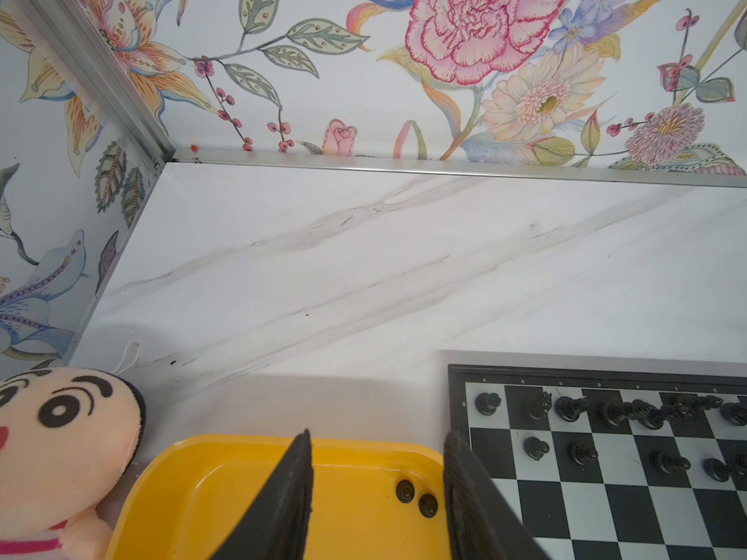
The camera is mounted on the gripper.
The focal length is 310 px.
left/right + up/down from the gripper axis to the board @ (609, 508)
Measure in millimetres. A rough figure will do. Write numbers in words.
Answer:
Right one hundred eighty-five millimetres / down one hundred eighty-two millimetres.
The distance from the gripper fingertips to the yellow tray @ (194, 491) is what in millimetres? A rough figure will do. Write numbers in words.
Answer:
Two hundred sixty-four millimetres.
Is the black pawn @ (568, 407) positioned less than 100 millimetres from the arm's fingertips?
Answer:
No.
